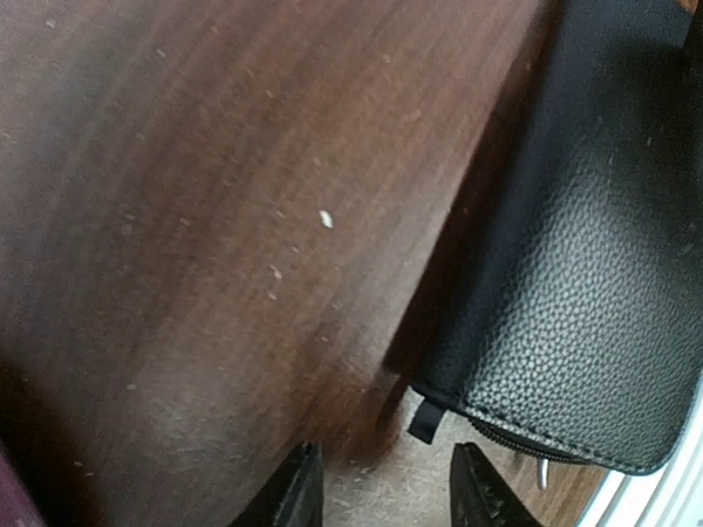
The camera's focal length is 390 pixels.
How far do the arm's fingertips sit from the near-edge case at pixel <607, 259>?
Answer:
8.8 cm
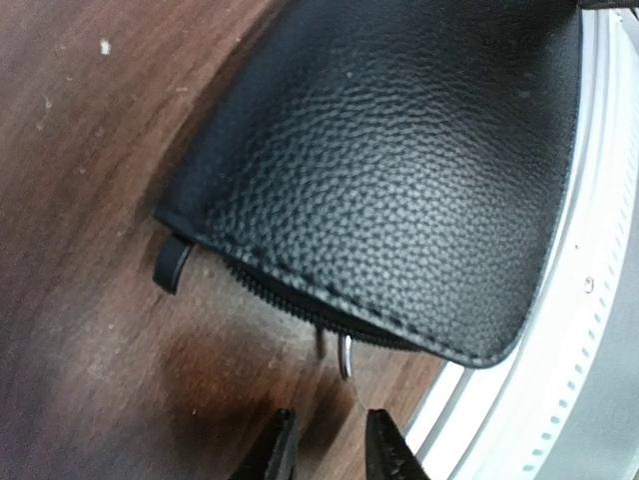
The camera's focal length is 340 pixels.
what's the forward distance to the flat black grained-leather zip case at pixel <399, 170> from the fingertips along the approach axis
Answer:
0.9 cm
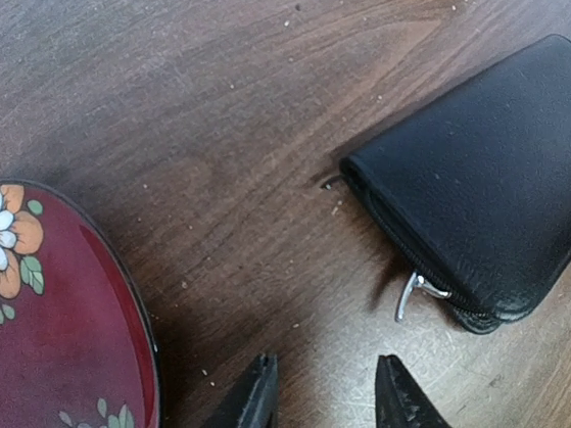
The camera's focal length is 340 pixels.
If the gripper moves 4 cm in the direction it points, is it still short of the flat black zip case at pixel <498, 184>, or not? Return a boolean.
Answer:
True
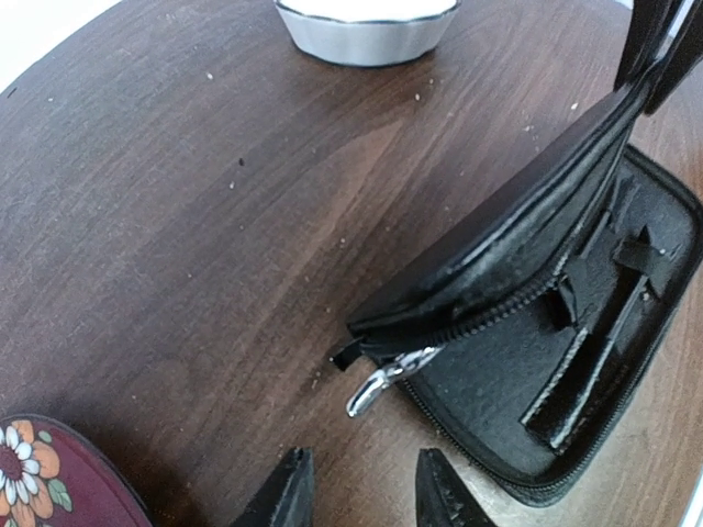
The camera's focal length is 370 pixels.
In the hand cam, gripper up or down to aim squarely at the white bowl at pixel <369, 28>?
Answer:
Up
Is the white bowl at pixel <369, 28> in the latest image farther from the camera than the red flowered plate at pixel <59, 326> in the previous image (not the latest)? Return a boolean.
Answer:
True
